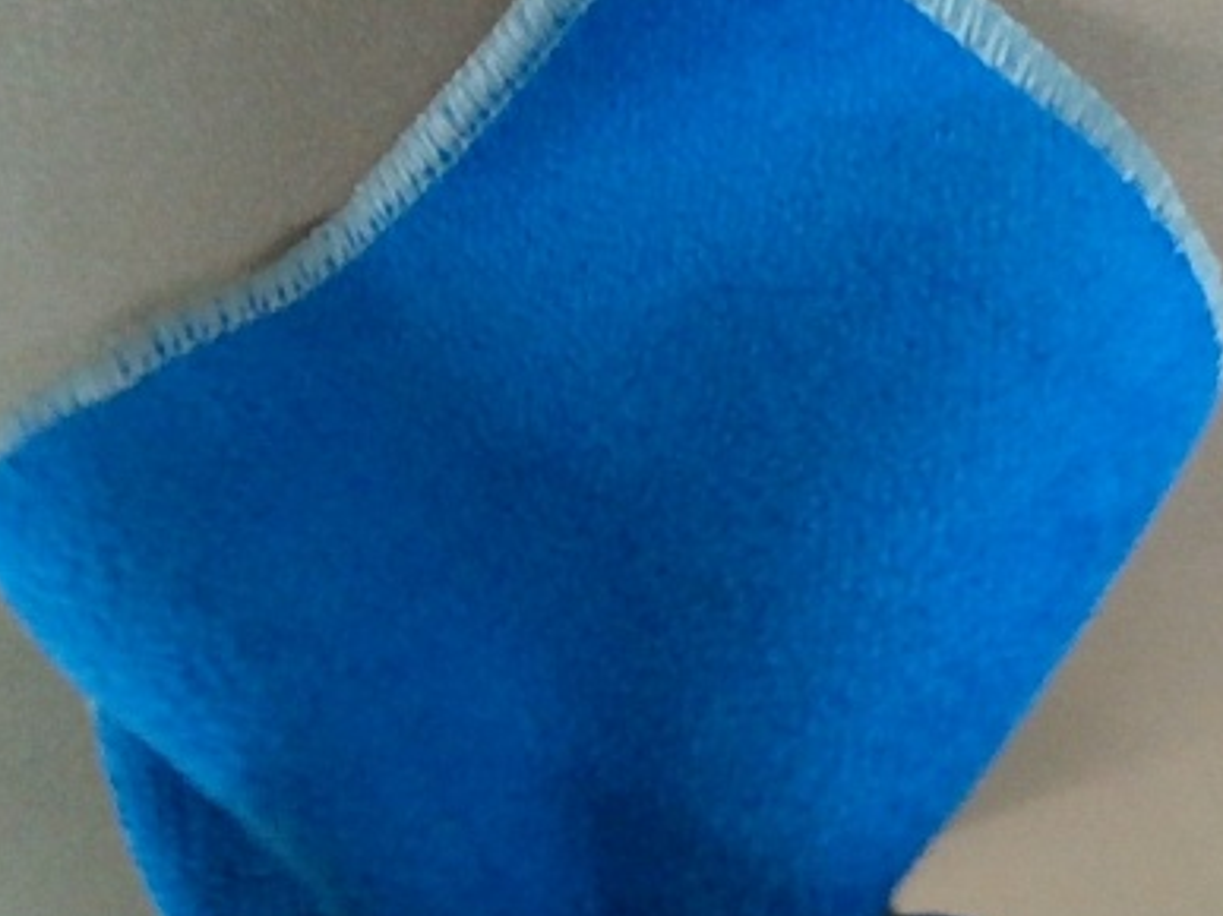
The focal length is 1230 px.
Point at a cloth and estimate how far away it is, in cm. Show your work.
Pixel: (636, 560)
Endpoints: (355, 199), (917, 857)
Size in the image = √((917 − 355)² + (857 − 199)²) = 865 px
Physical size ≈ 9.5 cm
Distance = focal length × physical size / size in the image = 1230 × 9.5 / 865 = 13.5 cm
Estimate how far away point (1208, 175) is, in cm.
15.1
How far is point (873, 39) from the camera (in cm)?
13.2
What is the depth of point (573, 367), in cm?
13.4
